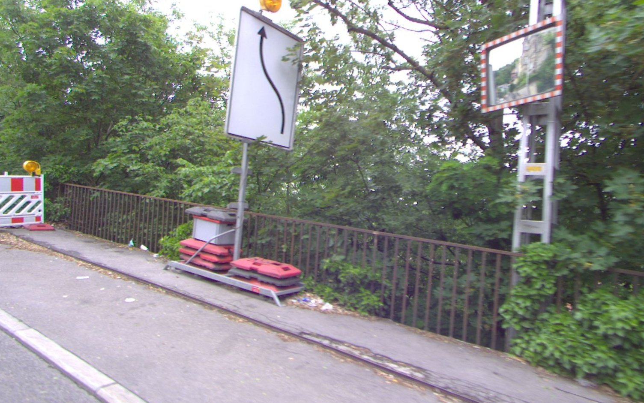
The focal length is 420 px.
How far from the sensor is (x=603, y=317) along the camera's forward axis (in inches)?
135

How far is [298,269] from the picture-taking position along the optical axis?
5.91 meters

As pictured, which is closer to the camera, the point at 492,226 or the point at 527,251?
the point at 527,251

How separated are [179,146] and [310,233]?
5.38 metres

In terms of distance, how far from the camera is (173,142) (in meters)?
9.05

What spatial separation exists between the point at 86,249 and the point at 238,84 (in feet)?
13.1

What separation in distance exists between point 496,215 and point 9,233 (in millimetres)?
8446

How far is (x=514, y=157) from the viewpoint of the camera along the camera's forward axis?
5813mm

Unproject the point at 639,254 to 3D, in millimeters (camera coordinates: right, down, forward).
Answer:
(3123, 496, 3976)

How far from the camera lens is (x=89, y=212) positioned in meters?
9.31

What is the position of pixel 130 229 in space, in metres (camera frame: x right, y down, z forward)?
(-3.60, 0.52, 8.19)

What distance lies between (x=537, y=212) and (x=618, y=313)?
159 cm

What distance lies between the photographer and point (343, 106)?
21.9ft

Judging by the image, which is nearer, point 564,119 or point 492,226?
point 564,119

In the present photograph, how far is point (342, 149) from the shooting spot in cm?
612

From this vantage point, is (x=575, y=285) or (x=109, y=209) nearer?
(x=575, y=285)

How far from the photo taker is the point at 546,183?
4202mm

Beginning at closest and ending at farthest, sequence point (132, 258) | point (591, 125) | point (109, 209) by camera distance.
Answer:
point (591, 125) < point (132, 258) < point (109, 209)

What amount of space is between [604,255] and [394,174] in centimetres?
292

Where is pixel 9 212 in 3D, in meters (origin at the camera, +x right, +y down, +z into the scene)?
(-7.29, 0.25, 10.30)

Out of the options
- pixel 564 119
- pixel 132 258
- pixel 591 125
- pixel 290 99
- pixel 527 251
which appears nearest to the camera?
pixel 527 251

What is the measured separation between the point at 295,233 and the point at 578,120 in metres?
3.71

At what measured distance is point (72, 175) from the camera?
31.9 feet
